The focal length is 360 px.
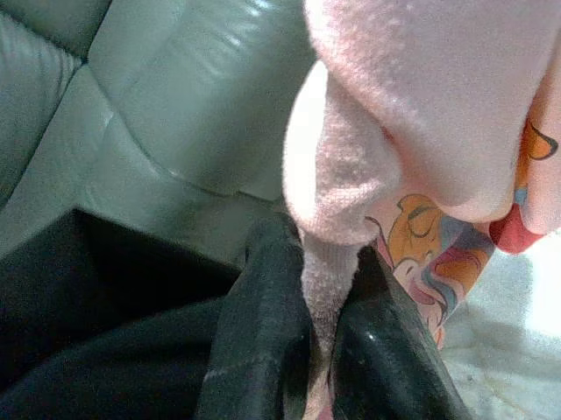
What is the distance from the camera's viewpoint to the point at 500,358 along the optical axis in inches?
24.29

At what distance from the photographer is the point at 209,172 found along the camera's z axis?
556 millimetres

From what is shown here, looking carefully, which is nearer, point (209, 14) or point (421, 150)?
point (421, 150)

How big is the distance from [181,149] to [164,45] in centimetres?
19.6

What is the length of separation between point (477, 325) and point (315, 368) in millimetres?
701

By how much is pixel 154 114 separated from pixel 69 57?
16.23 inches

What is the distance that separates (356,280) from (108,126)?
2.211 ft

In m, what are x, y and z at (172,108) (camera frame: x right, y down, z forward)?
(-0.166, -0.150, 0.533)

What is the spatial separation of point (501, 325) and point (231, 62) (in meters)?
0.635

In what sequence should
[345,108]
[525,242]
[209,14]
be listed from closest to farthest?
[345,108]
[525,242]
[209,14]

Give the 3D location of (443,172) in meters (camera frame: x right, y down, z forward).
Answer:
(0.031, -0.007, 0.069)

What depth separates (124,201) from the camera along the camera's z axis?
0.549m

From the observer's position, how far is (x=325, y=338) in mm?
64

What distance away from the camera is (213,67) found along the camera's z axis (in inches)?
20.01

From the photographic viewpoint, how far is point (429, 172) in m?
0.068

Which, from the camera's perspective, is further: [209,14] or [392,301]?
[209,14]

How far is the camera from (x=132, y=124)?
0.580 m

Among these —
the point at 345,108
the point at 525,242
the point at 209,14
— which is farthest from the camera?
the point at 209,14

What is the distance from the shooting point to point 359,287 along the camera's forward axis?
0.213ft

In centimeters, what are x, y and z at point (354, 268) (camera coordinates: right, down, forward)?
(1.3, 1.1, 6.4)

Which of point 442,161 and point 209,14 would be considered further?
point 209,14

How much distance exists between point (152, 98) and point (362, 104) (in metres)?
0.574

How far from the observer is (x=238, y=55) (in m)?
0.500
